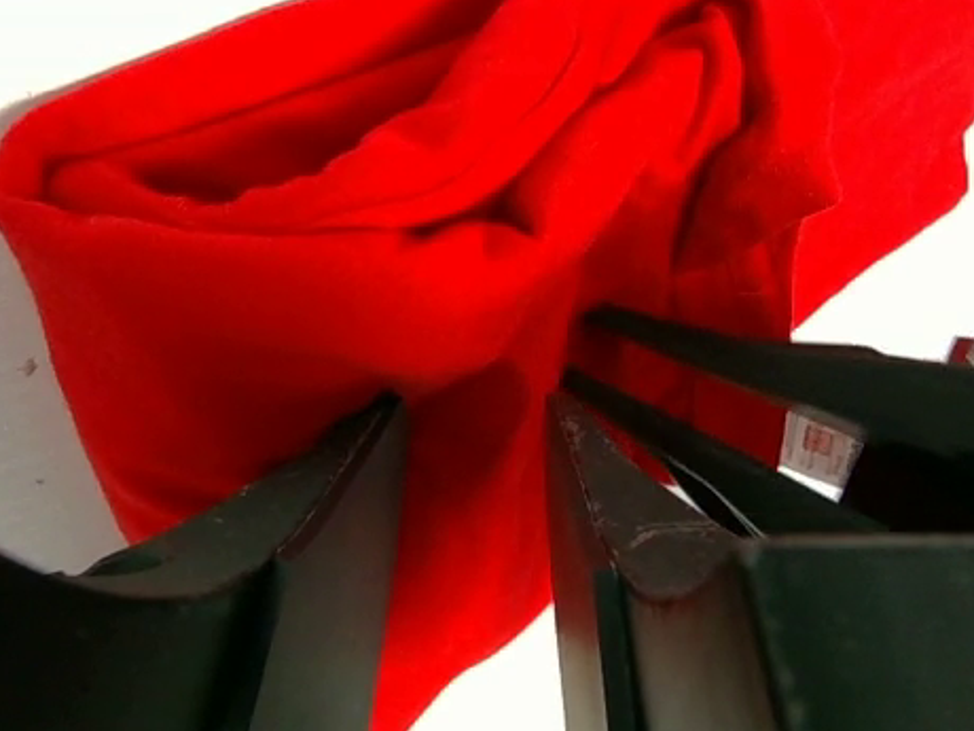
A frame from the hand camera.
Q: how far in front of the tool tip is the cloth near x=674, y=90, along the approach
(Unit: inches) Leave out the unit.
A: 2.3
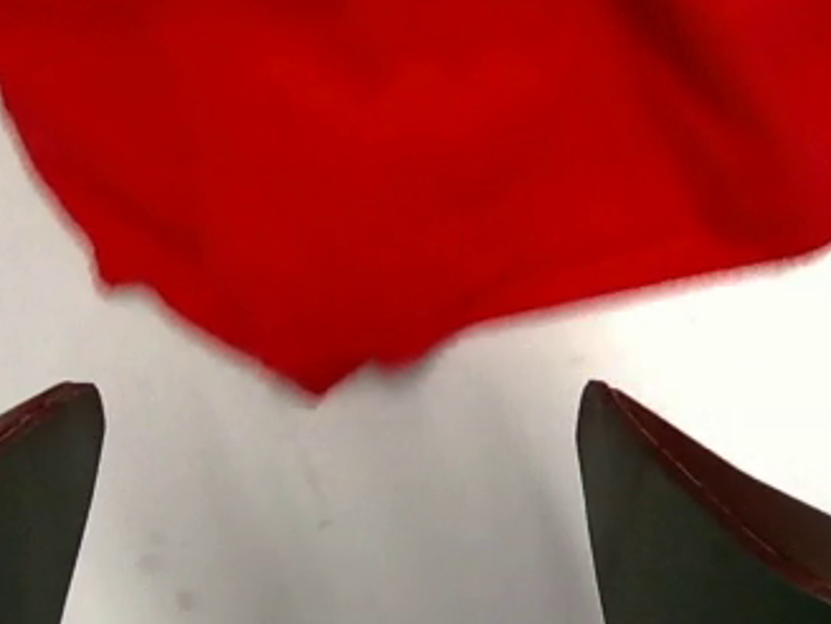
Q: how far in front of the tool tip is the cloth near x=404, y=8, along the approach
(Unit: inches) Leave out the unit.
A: 5.8
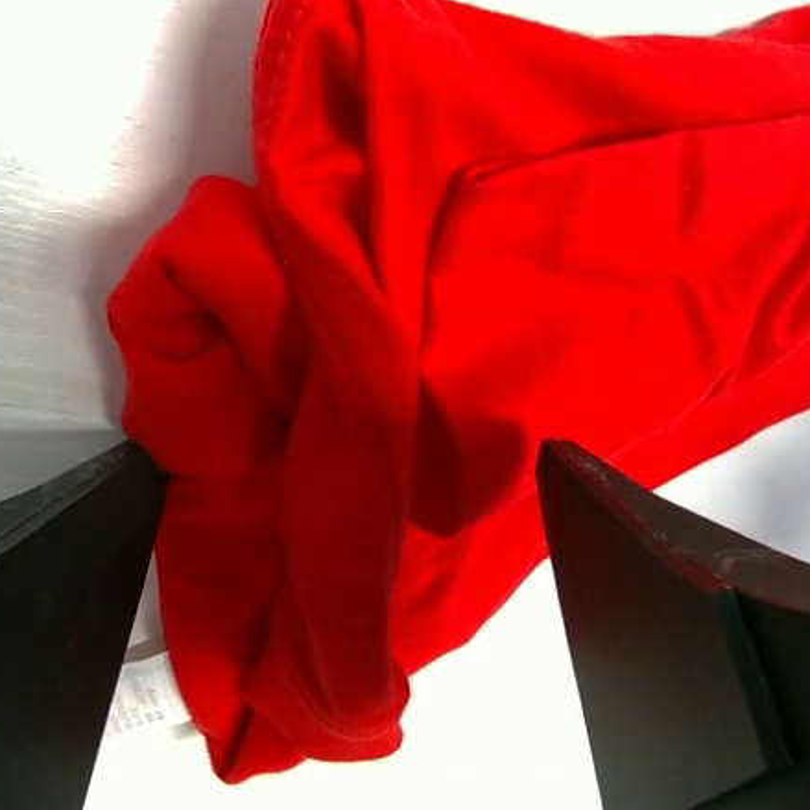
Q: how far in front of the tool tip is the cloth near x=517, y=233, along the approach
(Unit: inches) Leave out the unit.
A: 1.3
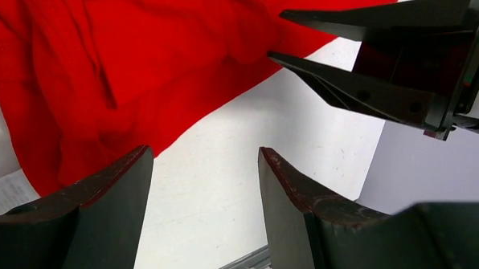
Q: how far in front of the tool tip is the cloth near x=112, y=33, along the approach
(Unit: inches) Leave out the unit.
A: 2.7
